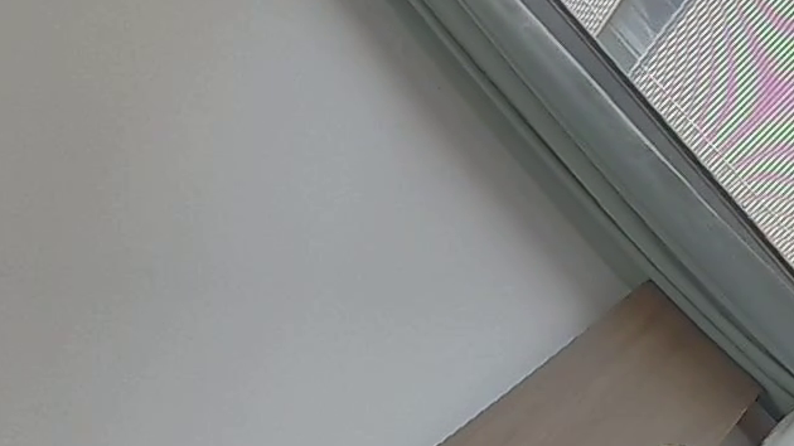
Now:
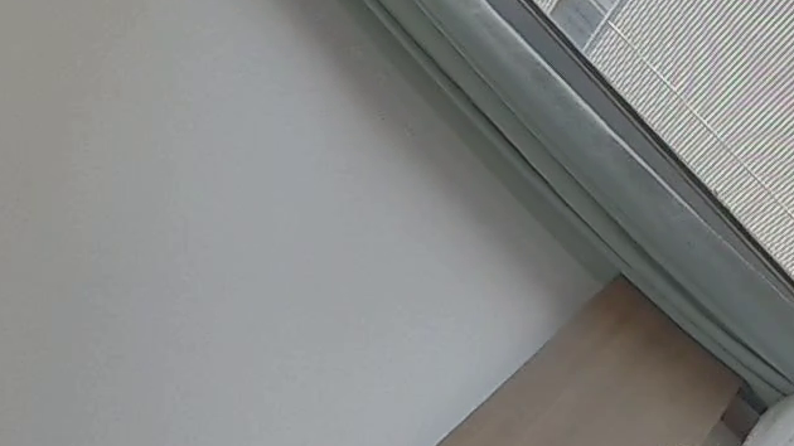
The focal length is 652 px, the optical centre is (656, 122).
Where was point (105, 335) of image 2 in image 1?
[162, 297]
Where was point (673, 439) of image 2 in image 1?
[686, 436]
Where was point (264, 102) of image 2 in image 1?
[323, 100]
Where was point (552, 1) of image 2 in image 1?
[597, 27]
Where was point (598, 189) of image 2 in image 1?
[632, 195]
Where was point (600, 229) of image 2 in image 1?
[632, 235]
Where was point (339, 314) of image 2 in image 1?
[384, 296]
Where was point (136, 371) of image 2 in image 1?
[189, 332]
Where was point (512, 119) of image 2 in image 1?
[555, 127]
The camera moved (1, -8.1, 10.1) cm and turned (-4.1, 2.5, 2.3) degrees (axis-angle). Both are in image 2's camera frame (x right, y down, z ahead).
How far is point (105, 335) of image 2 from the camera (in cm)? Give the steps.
In image 1: (162, 297)
Lens distortion: too large to triangulate
Depth ≈ 90.3 cm
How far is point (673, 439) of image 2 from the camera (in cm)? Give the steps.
In image 1: (686, 436)
Lens distortion: too large to triangulate
Depth ≈ 128.9 cm
